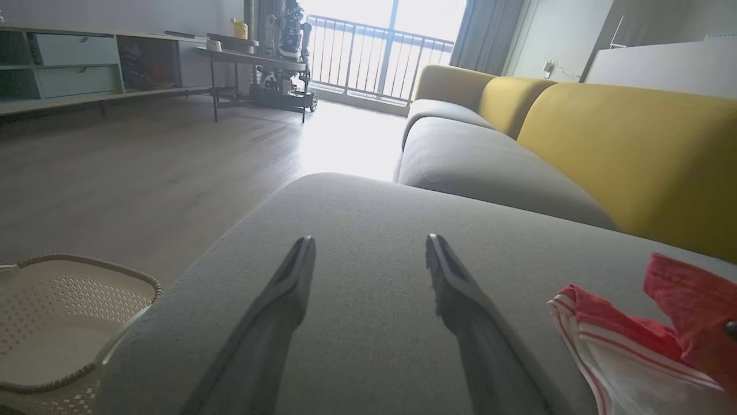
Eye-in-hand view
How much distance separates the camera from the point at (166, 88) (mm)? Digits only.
1967

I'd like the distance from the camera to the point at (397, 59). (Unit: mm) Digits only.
3702

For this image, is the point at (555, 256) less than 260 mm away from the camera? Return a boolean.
false

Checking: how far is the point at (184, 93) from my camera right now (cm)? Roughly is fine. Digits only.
253

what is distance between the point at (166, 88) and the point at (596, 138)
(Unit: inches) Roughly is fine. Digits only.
101

